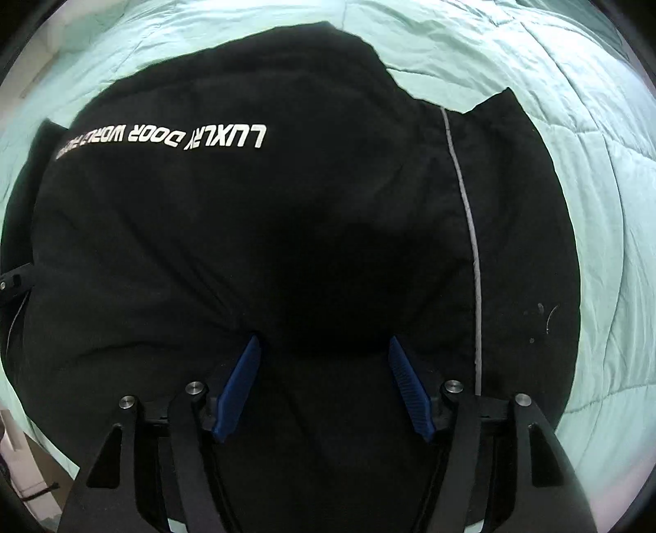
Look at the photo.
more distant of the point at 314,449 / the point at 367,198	point at 367,198
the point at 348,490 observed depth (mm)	82
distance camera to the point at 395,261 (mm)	116
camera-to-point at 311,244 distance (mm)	110
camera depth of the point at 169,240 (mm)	101
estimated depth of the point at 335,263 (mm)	112
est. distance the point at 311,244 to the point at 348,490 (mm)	115
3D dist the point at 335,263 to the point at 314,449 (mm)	86
